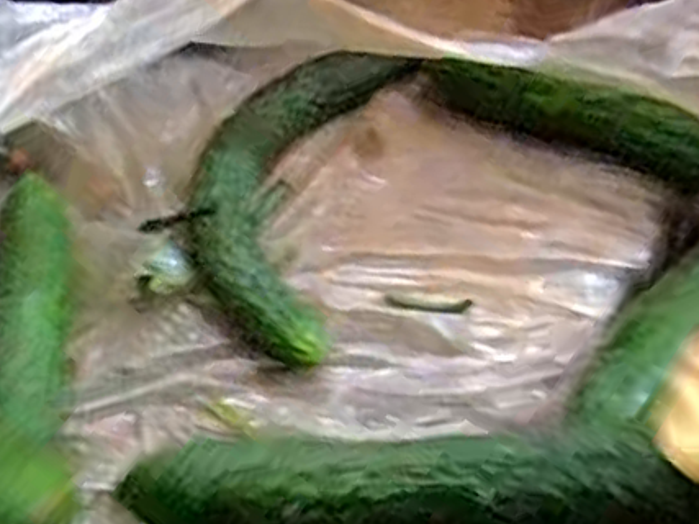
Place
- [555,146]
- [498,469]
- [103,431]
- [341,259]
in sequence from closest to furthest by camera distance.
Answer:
[498,469] → [103,431] → [341,259] → [555,146]

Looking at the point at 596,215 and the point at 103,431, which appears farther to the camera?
the point at 596,215

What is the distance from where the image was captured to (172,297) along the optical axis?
1.594 feet

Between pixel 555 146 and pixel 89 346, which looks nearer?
pixel 89 346

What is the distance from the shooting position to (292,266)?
492 millimetres

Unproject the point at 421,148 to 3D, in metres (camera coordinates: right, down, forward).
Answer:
(0.040, -0.064, 0.561)

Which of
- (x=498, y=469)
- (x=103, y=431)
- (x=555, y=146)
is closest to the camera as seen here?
(x=498, y=469)

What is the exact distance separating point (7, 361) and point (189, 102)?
19.1 cm

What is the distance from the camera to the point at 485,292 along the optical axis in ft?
1.634

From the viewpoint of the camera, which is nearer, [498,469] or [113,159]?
[498,469]

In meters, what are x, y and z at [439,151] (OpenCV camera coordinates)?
(0.050, -0.062, 0.561)

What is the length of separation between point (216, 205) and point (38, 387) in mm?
126

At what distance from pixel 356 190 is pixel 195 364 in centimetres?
13.3

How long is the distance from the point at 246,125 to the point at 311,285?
0.104 meters

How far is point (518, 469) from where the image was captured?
284mm

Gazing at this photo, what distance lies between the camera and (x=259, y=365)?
0.474 m

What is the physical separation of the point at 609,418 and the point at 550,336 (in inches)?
3.12

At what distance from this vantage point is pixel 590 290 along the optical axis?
50.4cm

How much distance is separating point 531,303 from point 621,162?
109 millimetres

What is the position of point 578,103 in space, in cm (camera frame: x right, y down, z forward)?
(12.4, -8.6, 54.8)

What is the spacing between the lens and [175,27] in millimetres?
456

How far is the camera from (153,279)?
48.6 cm

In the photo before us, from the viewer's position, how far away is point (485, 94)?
1.852 feet
